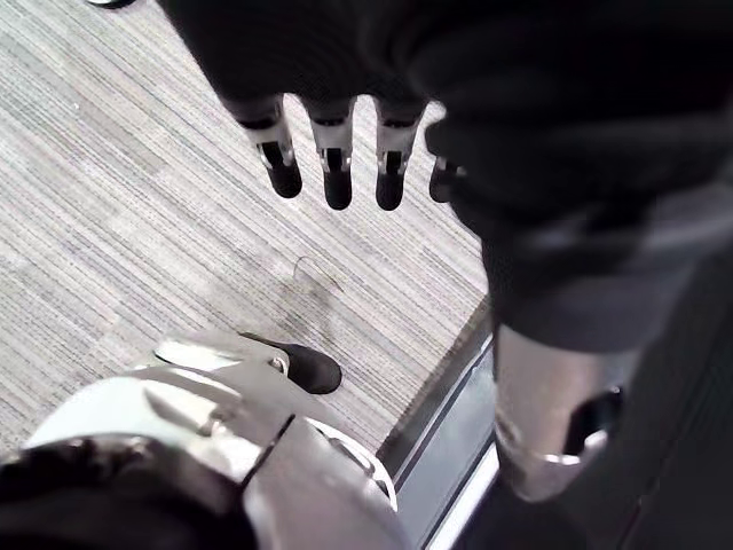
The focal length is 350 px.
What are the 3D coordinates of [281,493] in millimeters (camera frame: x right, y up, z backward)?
(-34, -75, -125)

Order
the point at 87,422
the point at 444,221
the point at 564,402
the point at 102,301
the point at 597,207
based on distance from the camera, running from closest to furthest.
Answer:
the point at 597,207, the point at 564,402, the point at 87,422, the point at 102,301, the point at 444,221

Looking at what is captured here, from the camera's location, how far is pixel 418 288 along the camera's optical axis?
0.613 meters

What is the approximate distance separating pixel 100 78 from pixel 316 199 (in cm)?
38.9

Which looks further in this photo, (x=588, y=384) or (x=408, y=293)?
(x=408, y=293)

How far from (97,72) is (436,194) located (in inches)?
26.81

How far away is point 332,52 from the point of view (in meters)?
0.071

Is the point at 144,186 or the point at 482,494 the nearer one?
the point at 482,494

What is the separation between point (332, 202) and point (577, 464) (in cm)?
16.8

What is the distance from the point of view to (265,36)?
71 millimetres

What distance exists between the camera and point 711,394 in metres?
0.533

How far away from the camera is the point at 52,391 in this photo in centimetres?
48.7

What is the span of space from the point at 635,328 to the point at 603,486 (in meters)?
0.590

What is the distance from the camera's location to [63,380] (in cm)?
49.2

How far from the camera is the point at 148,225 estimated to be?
541 millimetres

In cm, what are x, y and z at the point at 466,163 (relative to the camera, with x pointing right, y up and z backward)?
(1.7, 2.3, -6.5)

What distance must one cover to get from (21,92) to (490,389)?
2.754 feet

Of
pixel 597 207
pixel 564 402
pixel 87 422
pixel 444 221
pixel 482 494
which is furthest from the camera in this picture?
pixel 444 221

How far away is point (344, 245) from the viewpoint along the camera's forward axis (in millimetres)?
598

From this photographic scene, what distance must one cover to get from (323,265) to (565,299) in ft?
1.765

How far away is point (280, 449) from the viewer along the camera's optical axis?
0.142m

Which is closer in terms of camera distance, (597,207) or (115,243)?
(597,207)

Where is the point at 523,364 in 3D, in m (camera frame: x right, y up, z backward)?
(0.034, -0.018, -0.079)
